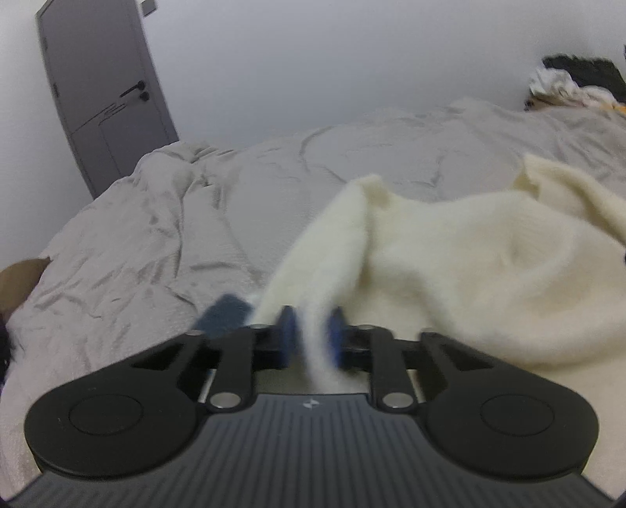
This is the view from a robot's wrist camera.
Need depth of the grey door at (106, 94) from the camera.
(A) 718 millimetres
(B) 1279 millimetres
B
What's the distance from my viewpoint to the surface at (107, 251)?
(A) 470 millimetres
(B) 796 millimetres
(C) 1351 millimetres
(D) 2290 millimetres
A
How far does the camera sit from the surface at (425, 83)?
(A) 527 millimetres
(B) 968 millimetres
B
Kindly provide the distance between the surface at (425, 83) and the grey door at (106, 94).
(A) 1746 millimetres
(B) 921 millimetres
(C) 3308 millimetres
A
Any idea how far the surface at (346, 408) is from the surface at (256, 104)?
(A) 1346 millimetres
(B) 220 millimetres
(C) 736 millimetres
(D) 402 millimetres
A
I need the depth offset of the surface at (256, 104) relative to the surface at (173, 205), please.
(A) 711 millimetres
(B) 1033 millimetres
A
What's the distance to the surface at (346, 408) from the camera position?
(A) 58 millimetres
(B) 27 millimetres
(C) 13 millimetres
A
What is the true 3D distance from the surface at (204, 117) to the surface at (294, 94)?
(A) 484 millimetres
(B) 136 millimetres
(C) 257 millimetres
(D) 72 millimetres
A
